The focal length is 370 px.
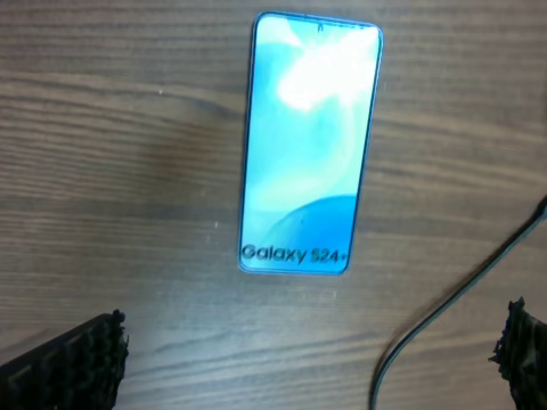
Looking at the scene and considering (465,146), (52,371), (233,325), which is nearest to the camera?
(52,371)

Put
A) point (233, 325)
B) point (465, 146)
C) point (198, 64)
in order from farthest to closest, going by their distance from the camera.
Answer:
point (233, 325) > point (465, 146) > point (198, 64)

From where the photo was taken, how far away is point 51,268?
248 mm

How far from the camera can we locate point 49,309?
0.256 m

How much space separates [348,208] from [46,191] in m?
0.187

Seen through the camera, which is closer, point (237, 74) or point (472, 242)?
point (237, 74)

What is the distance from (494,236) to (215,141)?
0.209 m

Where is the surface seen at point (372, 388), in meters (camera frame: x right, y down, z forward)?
(0.080, 0.148, 0.292)

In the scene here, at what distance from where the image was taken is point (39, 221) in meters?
0.239

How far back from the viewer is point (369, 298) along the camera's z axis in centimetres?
26.8

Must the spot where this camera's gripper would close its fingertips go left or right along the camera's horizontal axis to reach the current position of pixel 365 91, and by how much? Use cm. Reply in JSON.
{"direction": "right", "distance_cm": 4.9}

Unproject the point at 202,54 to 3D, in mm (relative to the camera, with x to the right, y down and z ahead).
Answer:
(-41, -87, 218)

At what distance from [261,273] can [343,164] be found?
94mm

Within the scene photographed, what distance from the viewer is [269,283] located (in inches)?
10.25

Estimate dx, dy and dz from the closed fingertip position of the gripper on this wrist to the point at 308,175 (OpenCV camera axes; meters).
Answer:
(0.016, -0.052, 0.137)

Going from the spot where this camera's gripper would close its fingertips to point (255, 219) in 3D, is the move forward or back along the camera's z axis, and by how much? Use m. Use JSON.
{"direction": "forward", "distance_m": 0.144}

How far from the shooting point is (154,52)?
0.709ft

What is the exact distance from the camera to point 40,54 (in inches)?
8.41

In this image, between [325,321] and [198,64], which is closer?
[198,64]

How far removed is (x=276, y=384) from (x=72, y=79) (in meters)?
0.249

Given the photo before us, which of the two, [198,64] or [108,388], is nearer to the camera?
[108,388]

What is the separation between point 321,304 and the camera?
0.267 m

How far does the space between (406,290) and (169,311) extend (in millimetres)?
171

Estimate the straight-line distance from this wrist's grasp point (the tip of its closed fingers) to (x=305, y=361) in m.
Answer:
0.205

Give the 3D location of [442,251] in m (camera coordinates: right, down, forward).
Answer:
(0.124, 0.034, 0.261)

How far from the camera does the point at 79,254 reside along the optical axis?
0.247 m

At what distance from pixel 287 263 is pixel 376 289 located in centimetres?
7.2
